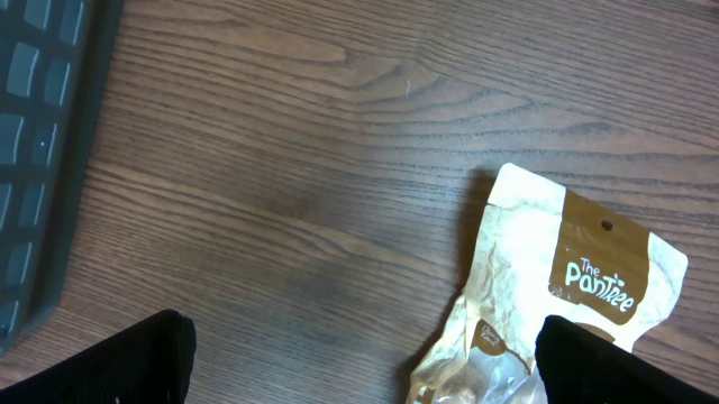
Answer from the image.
Q1. Could you tell me how far to the left or right the dark grid is from the fingers (centimetres)?
A1. left: 16.5 centimeters

Q2. Could you tell me how far to the left or right the tan pouch is from the fingers (centimetres)?
A2. right: 11.9 centimeters

Q3. To have my jaws aim straight at the dark grid, which way in my camera view: up or down?
A3. up

Q4. How deep is the tan pouch relative to the fingertips, in the gripper's pointing direction (centimetres)?
A4. 9.8 centimeters

